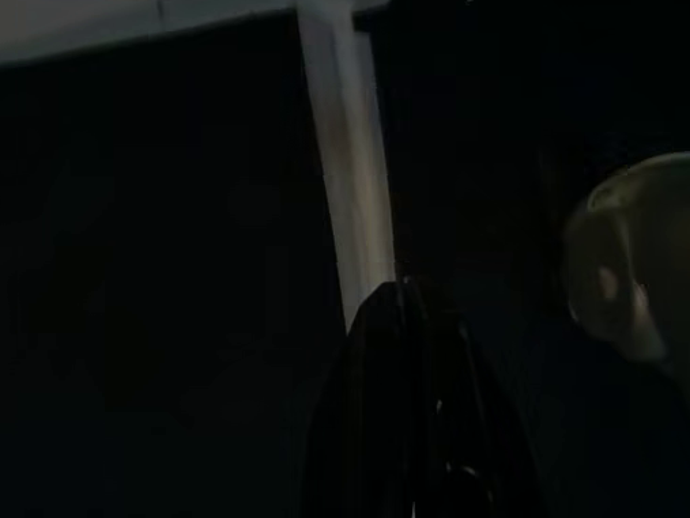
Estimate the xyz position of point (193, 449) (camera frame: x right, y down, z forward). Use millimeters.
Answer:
(-171, 216, 639)

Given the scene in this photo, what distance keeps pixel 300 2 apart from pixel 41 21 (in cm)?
30.0

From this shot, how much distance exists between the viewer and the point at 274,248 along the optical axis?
59.4 centimetres

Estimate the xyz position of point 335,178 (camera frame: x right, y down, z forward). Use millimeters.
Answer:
(-10, -84, 575)

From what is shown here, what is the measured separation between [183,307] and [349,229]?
206 millimetres

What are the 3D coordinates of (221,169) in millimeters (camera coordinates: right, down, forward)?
(-133, -96, 595)

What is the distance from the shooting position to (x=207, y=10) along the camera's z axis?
58.5 centimetres

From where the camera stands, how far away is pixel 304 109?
574 mm

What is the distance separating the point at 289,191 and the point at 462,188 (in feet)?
0.592

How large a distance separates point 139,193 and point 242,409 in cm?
26.5

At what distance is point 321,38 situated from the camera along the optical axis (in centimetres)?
56.3

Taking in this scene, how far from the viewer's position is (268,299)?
0.601m

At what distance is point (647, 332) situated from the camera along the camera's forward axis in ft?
0.624

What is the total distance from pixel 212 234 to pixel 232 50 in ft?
0.647

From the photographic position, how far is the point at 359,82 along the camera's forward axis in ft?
1.837

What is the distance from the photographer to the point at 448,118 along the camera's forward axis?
549 mm

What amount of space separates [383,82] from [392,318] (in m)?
0.503

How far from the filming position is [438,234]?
22.12 inches
